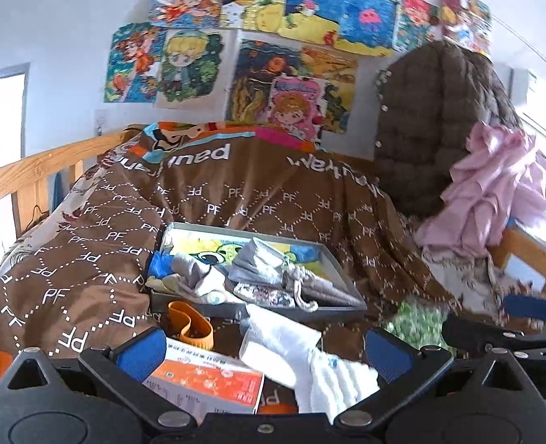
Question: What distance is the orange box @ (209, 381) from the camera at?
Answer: 26.8 centimeters.

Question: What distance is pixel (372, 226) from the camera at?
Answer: 75.5 centimeters.

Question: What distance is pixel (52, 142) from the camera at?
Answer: 116.5 centimeters.

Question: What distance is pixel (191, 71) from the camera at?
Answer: 115.9 centimeters.

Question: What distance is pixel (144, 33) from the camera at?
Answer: 107.0 centimeters.

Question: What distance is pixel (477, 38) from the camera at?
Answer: 116.2 centimeters.

